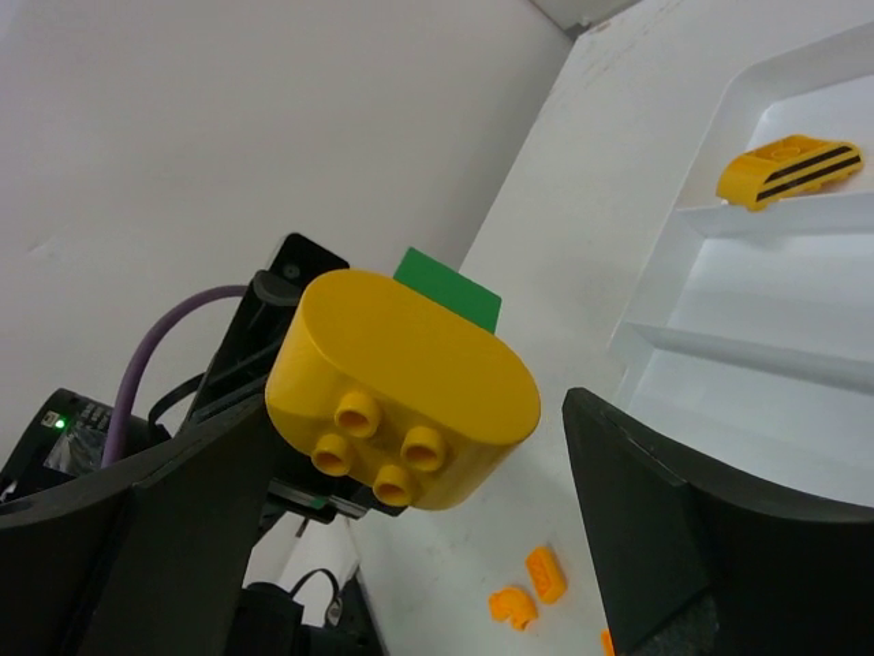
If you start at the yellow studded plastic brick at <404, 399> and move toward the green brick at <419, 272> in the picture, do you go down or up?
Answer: Up.
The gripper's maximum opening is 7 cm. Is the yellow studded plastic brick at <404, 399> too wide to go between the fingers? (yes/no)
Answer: No.
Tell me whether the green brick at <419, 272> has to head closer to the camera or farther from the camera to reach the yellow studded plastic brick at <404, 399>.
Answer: Closer.
